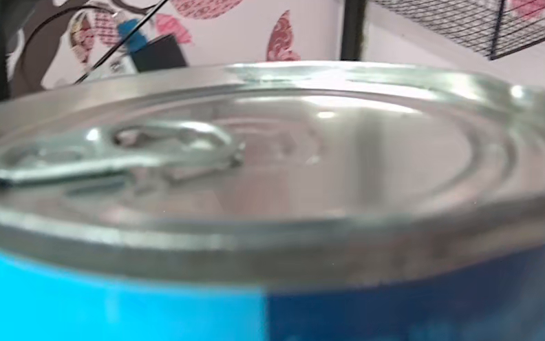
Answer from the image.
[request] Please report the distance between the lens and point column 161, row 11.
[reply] 65.6 cm
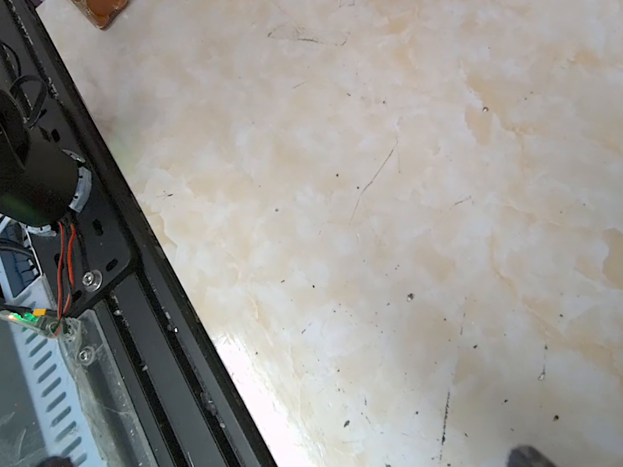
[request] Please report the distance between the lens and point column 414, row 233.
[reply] 27.9 cm
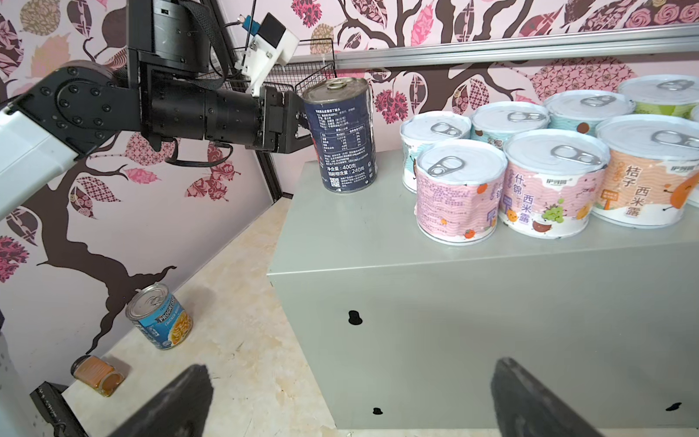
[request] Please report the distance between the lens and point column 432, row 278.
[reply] 26.5 cm
